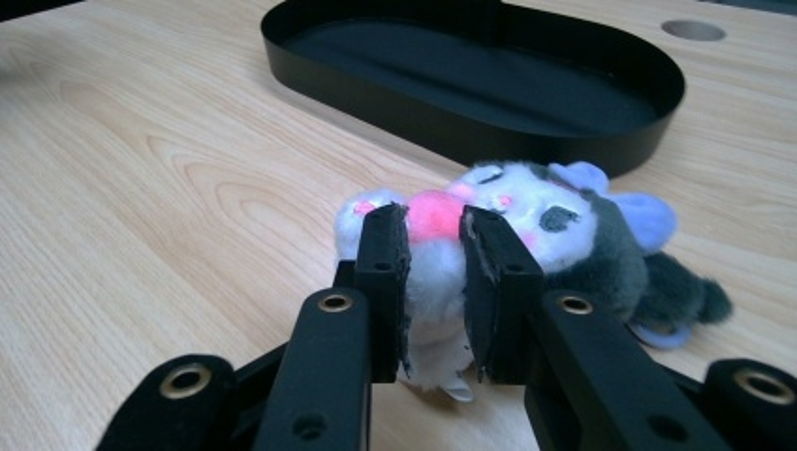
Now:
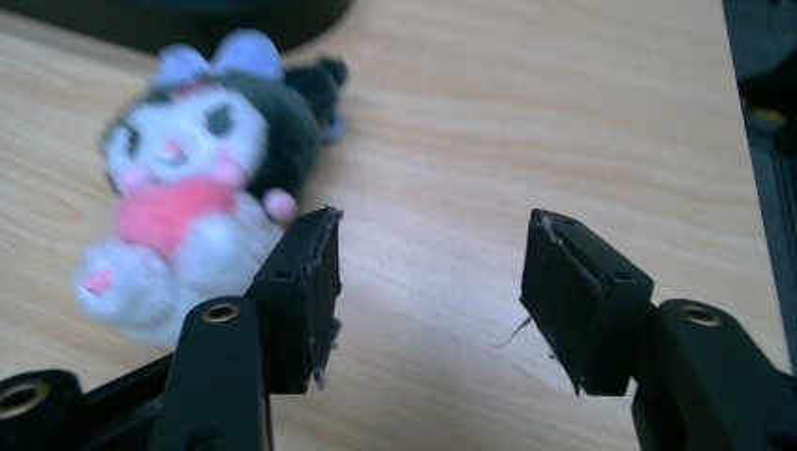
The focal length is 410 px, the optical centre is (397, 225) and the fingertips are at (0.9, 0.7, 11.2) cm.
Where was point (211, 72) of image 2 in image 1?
[597, 193]
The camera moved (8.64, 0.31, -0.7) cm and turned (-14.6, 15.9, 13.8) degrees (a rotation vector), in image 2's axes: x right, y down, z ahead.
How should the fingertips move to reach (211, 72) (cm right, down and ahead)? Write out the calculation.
Match in image 1: (597, 193)
Lens distortion: small
Without the rotation = (597, 193) rotated by (14.6, -15.9, -13.8) degrees = (454, 58)
Disparity in x = 454 - 211 = 243 px
Pixels from centre = 454 - 397 = 57 px
Depth = (focal length * move right - pixels from centre * move ahead) / disparity = (410 * 8.64 - 57 * (-0.7)) / 243 = (3542.4 - (-39.9)) / 243 = 3582.3 / 243 = 14.7 cm
Right of the camera = (x - centre x) * depth / focal length = (211 - 397) * 14.7 / 410 = -6.7 cm
Down from the camera = (y - centre y) * depth / focal length = (72 - 225) * 14.7 / 410 = -5.5 cm
Offset = (right, down, depth) - fingertips = (-6.7, -5.5, 14.7) - (0.9, 0.7, 11.2) = (-7.6, -6.2, 3.5) cm
If I closed now, would that point be between the fingertips? no
